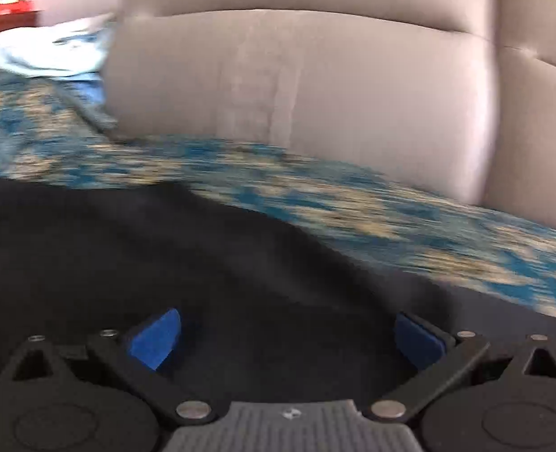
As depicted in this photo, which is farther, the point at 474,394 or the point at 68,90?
the point at 68,90

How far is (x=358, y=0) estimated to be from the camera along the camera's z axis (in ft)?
1.38

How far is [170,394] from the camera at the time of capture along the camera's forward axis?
0.204ft

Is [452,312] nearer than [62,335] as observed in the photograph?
No

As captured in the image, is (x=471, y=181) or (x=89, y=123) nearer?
(x=471, y=181)

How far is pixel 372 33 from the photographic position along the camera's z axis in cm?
40.8

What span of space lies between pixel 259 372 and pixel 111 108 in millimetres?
578

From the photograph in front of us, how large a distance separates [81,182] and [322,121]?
12.17 inches

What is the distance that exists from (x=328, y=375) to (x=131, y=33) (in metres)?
0.66

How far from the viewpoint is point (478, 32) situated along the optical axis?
390mm

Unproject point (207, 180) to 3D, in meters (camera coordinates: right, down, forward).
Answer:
(-0.073, -0.047, 0.343)

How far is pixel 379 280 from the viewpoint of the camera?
172 millimetres

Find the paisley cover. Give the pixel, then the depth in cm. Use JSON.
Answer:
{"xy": [431, 225], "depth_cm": 27.8}

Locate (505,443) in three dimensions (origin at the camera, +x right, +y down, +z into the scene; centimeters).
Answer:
(3.8, 3.7, 3.9)

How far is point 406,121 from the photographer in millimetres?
410

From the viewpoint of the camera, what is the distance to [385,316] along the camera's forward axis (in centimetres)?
14.3

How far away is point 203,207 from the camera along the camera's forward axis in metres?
0.22

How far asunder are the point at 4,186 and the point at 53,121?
30.3cm
